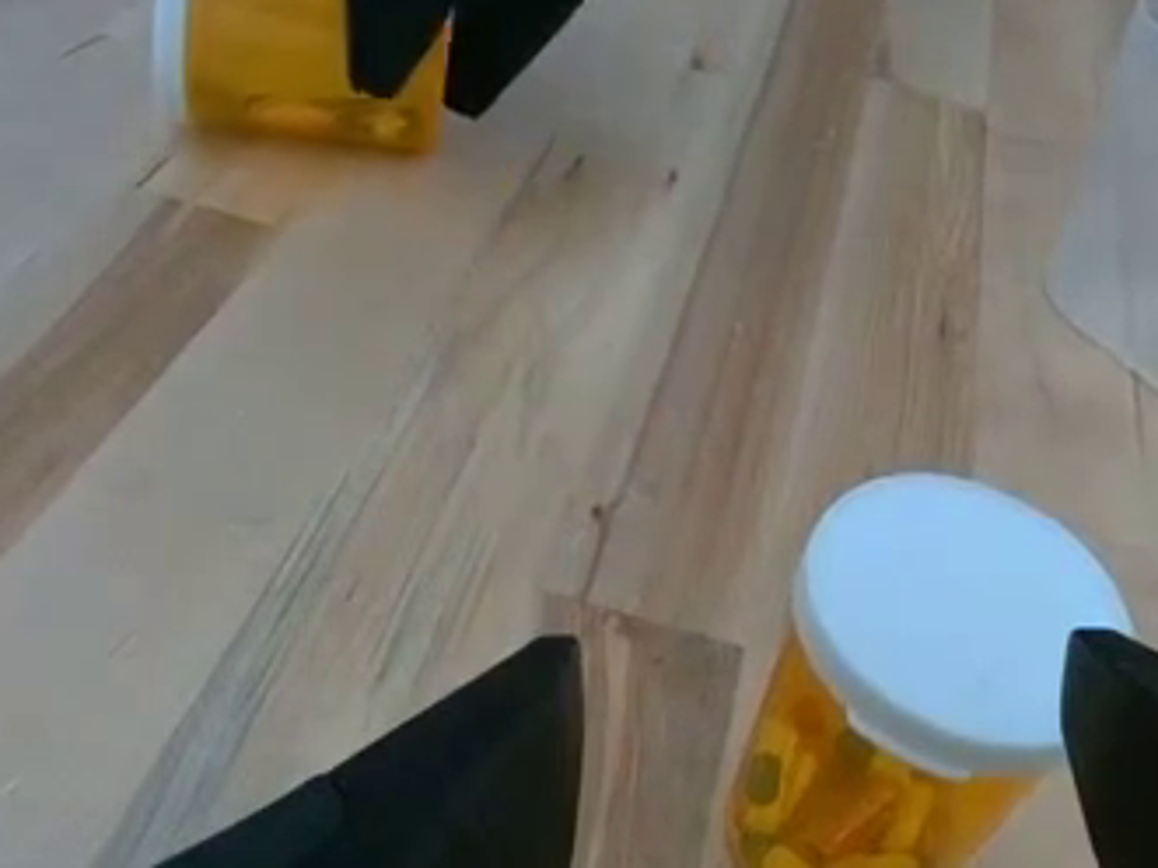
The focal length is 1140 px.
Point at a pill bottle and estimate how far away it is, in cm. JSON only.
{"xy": [907, 740], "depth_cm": 14.3}
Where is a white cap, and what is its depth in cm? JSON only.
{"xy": [953, 582], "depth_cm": 15.5}
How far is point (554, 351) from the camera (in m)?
0.27
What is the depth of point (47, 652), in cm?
19.4
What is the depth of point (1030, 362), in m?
0.31
